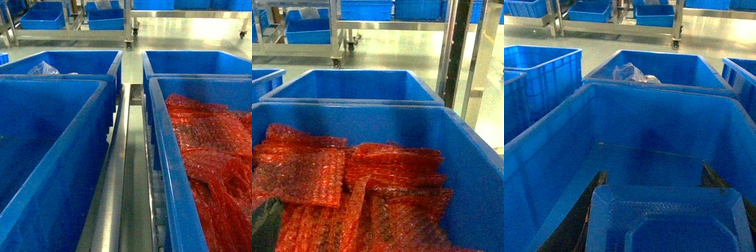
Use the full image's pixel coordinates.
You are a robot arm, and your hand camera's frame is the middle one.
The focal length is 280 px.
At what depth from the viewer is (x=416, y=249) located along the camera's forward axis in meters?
0.244

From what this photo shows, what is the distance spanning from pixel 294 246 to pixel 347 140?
26.1 centimetres

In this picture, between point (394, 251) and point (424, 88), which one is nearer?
point (394, 251)

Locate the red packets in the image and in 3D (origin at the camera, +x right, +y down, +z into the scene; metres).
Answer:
(349, 215), at (-0.033, 0.103, 0.309)

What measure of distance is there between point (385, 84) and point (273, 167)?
0.611 metres

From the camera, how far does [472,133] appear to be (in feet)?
1.185

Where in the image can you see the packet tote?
(465,153)

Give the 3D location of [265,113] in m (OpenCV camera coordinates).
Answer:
(-0.200, -0.021, 0.482)

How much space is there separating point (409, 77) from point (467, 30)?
8.77 inches

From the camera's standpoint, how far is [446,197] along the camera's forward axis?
0.381m

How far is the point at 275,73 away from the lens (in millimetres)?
841

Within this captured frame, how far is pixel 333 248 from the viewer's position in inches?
10.52

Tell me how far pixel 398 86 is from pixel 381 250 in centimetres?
74.5

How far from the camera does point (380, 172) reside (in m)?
0.392

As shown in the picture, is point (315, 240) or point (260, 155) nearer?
point (315, 240)

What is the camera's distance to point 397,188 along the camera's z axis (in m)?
0.385

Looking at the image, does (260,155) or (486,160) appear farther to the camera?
(260,155)

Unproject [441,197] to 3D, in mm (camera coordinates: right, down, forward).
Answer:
(88, 101, 382)

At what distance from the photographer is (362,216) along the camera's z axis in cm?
33.5
